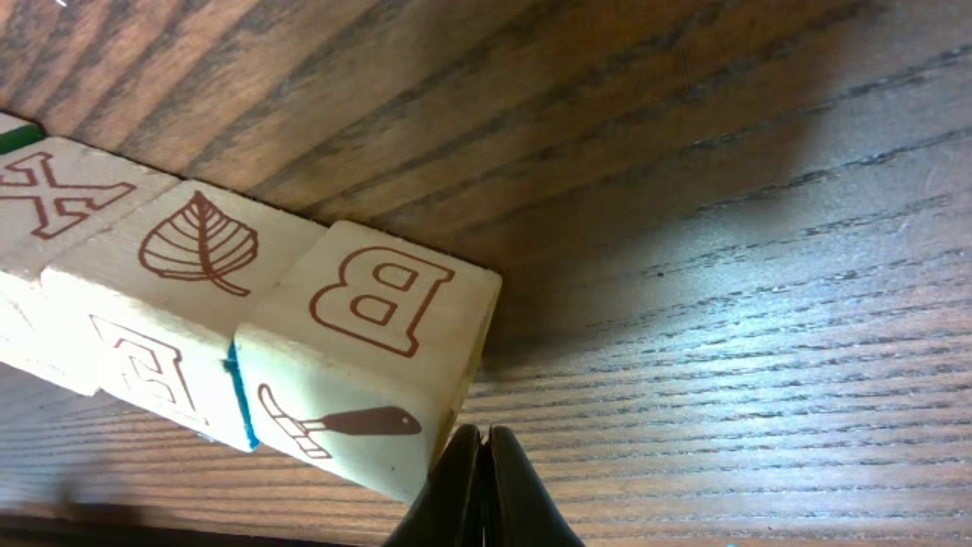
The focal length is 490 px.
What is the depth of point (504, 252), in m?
0.083
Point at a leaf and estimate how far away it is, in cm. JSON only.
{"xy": [201, 243], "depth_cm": 8.0}
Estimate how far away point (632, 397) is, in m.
0.097
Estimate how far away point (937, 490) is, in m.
0.089
